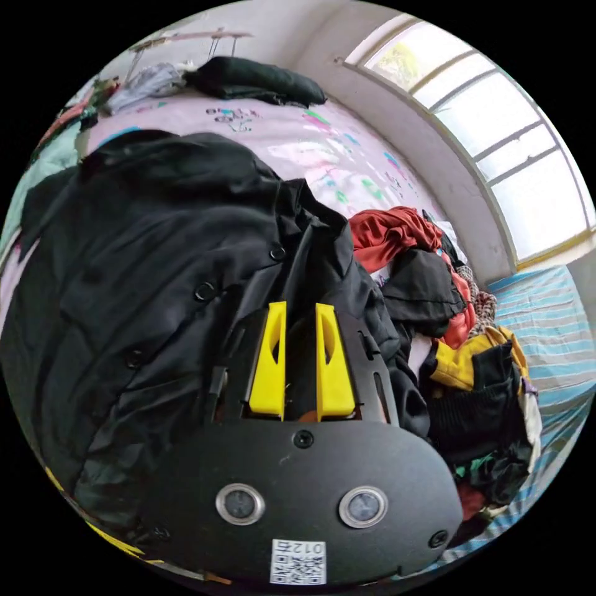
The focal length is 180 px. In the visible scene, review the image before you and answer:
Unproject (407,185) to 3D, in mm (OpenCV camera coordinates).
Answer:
(636, -674, 749)

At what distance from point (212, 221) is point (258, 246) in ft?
0.264

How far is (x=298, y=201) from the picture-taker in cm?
29.6

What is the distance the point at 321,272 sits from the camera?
0.796 ft

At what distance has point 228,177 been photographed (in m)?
0.232

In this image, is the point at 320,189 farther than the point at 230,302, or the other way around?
the point at 320,189

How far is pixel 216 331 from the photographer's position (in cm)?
19.2

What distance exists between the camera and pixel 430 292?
14.32 inches

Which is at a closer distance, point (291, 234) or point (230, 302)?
point (230, 302)

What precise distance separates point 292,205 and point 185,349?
0.283 m

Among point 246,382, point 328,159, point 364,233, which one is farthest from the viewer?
point 328,159

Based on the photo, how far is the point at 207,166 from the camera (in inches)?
8.06

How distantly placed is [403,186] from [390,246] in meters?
0.658

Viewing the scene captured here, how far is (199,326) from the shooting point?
0.183 m

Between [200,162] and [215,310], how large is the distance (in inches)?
9.25

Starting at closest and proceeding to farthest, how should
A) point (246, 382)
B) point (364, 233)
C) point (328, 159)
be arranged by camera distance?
point (246, 382), point (364, 233), point (328, 159)

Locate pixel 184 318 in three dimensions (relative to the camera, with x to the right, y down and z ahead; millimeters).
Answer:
(-128, 18, 176)

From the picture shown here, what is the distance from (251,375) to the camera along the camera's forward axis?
68 mm

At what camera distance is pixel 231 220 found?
0.238m

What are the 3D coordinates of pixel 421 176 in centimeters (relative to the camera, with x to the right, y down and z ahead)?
(109.8, -110.7, 105.5)

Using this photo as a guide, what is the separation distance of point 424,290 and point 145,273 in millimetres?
531

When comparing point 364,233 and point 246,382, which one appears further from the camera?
point 364,233

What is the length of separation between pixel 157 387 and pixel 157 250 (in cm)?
16.6
